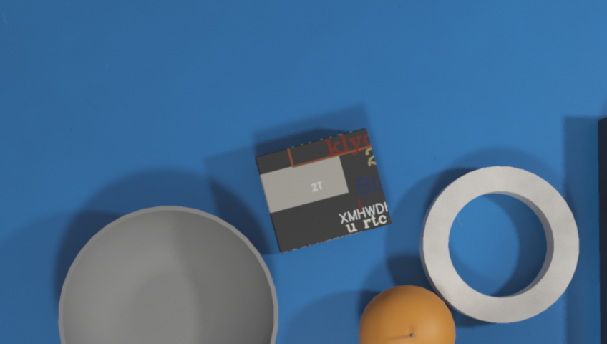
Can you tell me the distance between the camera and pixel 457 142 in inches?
36.93

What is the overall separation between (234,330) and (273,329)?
0.154 feet

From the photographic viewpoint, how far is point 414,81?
94.1 cm

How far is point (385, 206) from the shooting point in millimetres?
903

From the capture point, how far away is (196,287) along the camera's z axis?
92.1 centimetres

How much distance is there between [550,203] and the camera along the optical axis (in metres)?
0.912

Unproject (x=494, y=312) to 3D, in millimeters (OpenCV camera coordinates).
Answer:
(135, 100, 905)

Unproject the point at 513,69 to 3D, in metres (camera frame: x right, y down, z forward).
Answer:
(0.155, -0.076, 0.944)

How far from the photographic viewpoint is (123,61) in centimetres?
93.7

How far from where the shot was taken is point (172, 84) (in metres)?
0.936

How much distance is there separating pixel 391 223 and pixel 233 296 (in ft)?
0.411

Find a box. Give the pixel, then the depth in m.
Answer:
(323, 190), 0.903 m

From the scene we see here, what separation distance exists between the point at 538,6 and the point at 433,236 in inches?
7.54

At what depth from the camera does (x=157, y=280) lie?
0.920 metres

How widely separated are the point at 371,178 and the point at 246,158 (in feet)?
0.312
